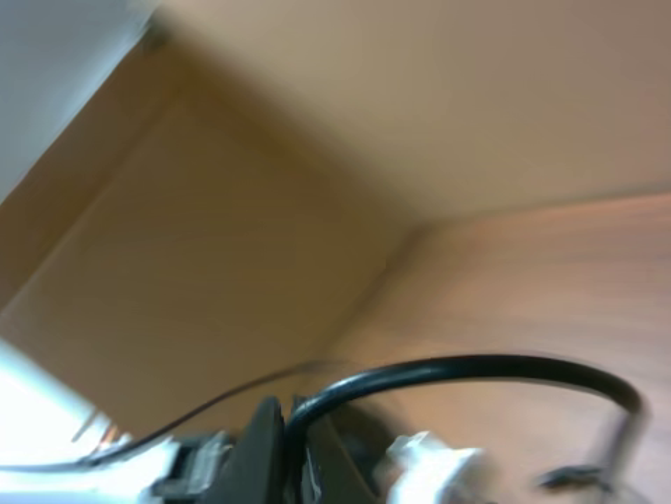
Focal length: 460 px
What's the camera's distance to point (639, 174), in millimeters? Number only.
566
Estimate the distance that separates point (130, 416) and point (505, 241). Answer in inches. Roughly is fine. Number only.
32
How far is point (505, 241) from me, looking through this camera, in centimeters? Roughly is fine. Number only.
74
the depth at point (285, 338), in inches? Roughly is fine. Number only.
40
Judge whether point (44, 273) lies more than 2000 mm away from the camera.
No
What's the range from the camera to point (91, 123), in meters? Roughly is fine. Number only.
0.92
